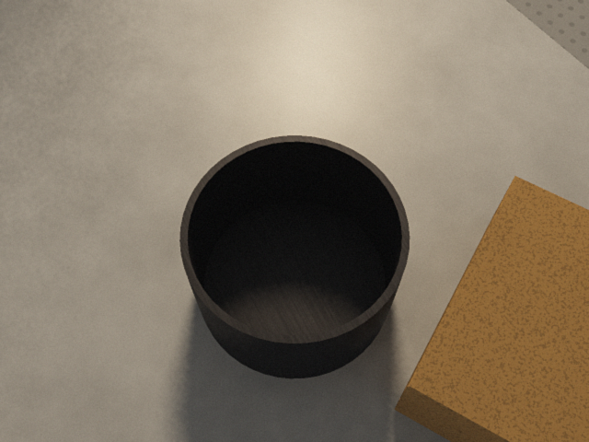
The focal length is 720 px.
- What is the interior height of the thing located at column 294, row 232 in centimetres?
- roughly 7.5 cm
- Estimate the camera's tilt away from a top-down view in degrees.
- roughly 27°
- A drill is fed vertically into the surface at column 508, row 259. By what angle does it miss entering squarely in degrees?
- roughly 0°
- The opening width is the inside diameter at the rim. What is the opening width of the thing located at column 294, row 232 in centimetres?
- roughly 12.1 cm
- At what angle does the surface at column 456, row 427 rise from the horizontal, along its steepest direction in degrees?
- roughly 90°
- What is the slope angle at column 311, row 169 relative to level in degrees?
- roughly 90°
